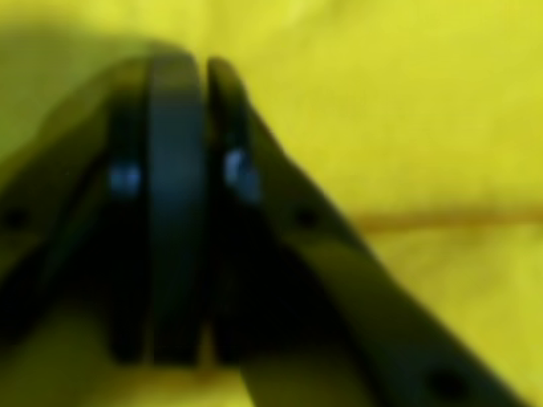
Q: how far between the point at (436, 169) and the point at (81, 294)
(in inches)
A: 2.9 in
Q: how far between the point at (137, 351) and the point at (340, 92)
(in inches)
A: 2.3 in
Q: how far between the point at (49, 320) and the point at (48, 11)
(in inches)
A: 2.3 in
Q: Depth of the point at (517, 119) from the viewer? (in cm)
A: 13.8 cm
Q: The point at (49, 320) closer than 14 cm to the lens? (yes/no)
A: yes
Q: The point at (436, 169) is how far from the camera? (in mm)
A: 139 mm
